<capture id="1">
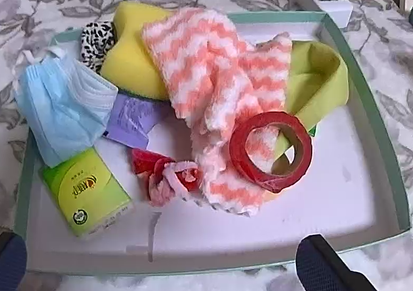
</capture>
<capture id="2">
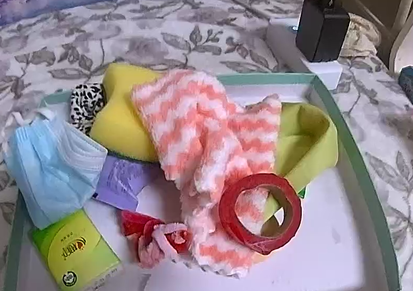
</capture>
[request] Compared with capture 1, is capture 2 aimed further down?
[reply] No
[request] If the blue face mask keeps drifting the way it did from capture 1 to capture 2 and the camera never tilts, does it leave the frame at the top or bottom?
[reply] Bottom
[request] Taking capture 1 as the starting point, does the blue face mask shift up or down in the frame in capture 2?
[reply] Down
